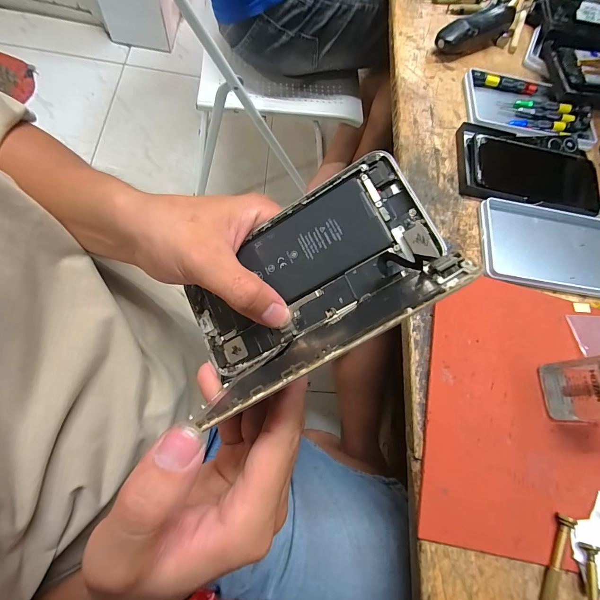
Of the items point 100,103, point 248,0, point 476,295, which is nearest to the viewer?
point 476,295

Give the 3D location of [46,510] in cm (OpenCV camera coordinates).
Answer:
(-17.1, 14.2, 22.5)

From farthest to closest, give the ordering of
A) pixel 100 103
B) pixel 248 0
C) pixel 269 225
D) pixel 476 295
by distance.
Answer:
pixel 100 103 > pixel 248 0 > pixel 476 295 > pixel 269 225

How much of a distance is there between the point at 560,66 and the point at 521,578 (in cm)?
61.4

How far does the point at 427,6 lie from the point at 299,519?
28.80 inches

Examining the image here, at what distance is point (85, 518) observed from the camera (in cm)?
24.5

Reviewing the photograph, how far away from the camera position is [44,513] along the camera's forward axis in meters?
0.224

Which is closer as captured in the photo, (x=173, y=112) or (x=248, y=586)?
(x=248, y=586)

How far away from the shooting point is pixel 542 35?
1.612ft

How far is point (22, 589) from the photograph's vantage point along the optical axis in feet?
0.699

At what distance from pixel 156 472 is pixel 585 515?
1.196 ft

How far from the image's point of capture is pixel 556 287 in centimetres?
36.4

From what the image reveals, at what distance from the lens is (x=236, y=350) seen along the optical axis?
0.718 ft

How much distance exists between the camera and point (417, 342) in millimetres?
333

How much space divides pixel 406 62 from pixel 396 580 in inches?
24.94

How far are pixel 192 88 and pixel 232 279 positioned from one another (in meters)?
1.372

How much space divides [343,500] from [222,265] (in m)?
0.338

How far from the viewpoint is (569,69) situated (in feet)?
1.494

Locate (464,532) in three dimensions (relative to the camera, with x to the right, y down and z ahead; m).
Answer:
(0.136, 0.192, 0.276)

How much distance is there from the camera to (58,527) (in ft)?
0.769

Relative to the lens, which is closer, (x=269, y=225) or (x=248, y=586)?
(x=269, y=225)

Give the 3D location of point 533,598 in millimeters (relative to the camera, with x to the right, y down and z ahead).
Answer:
(187, 240, 268)

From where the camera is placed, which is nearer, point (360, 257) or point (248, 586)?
point (360, 257)
